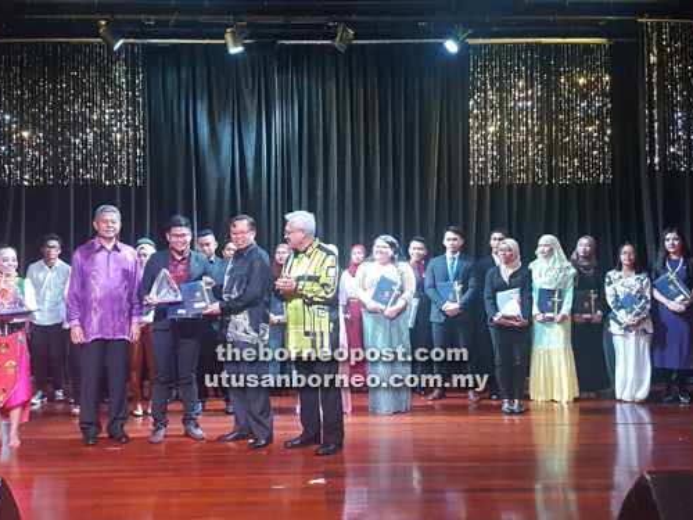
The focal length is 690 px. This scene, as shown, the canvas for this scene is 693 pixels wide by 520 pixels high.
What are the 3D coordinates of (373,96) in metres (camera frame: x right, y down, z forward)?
(0.31, -1.87, 7.83)

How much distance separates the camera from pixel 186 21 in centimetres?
726

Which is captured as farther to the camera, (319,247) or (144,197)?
(144,197)

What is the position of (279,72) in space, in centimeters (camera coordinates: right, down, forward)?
(-76, -212, 776)

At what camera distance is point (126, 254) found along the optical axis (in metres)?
4.69

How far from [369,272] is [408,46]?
128 inches

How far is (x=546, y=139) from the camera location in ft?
25.9

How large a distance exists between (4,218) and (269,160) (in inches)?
118

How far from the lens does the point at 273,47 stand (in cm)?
764

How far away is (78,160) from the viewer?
7.62 metres

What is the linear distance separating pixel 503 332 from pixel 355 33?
12.2 ft

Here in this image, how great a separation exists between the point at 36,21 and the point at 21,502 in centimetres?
564

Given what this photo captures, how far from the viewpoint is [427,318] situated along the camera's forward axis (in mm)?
6958

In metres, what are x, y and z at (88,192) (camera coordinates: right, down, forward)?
(-2.91, -0.77, 7.74)

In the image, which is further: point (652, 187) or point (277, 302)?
point (652, 187)

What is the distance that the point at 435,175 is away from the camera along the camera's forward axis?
784cm

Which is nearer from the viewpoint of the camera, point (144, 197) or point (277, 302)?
point (277, 302)

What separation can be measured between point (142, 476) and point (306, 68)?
5.28 metres

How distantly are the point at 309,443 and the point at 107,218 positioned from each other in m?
1.99

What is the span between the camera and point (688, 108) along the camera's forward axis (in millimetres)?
7664

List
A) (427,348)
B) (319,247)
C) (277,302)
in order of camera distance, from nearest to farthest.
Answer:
1. (319,247)
2. (277,302)
3. (427,348)

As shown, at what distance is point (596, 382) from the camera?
21.9 feet

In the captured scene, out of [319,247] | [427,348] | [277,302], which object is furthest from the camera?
[427,348]
